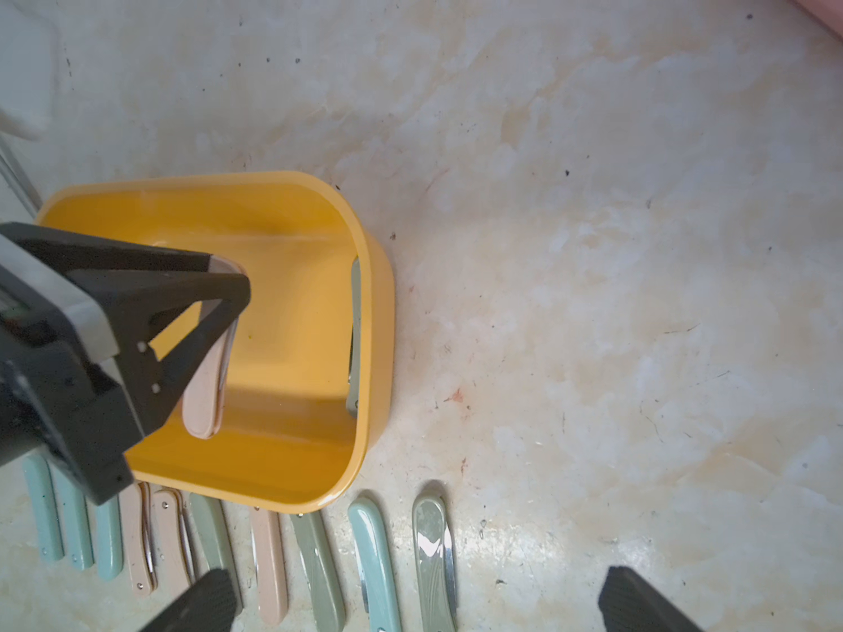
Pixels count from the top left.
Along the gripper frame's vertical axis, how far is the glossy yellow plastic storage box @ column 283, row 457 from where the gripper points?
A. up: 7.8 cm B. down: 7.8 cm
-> B
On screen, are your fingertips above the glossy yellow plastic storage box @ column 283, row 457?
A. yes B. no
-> B
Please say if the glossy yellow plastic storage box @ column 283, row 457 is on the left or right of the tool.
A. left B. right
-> A
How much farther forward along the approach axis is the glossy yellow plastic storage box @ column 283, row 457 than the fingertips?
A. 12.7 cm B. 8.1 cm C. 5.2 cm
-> A
